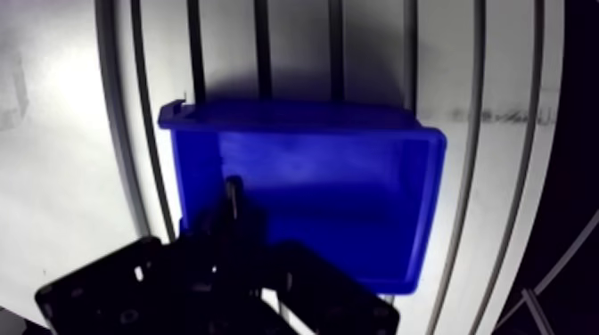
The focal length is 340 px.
Distance of the spot at (70,232) from the lens? No need to be exact.
Answer:
304 millimeters.
Distance of the spot at (320,33) from the lens? No need to be exact.
Answer:
211 millimeters.
Distance of the spot at (171,199) from the lens? No need to be exact.
Answer:
279 millimeters.
